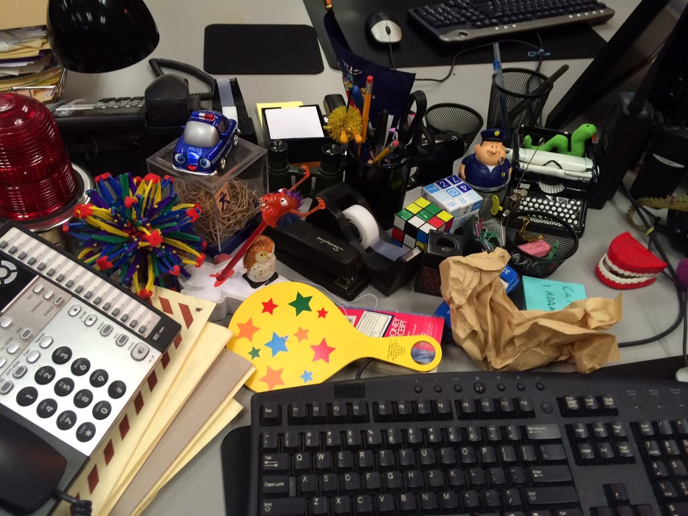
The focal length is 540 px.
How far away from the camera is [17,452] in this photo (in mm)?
387

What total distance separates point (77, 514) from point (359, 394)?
0.25 metres

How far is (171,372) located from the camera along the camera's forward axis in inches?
19.8

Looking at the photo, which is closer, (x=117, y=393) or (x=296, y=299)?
(x=117, y=393)

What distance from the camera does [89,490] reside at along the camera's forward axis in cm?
43

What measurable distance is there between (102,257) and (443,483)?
0.37 m

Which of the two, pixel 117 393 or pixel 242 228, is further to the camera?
pixel 242 228

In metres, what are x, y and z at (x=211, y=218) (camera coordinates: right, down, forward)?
(-0.15, -0.04, 0.60)

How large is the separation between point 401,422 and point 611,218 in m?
0.48

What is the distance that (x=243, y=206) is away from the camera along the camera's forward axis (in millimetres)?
630

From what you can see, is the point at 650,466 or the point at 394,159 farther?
the point at 394,159

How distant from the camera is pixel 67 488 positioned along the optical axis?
407 millimetres

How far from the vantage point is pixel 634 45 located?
810 millimetres

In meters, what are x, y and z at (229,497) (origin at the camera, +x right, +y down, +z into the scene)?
(-0.10, 0.20, 0.46)

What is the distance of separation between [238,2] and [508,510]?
104 cm

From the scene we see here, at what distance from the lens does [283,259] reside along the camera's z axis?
647mm

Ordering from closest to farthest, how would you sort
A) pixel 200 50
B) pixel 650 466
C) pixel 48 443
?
pixel 48 443 < pixel 650 466 < pixel 200 50

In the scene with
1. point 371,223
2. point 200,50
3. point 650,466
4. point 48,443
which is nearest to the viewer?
point 48,443

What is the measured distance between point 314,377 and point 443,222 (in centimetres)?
23

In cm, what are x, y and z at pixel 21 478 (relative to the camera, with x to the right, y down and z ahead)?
(-23, 15, 38)

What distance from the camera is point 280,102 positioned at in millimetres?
841

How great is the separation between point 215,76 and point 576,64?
68cm

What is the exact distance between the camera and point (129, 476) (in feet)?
1.48
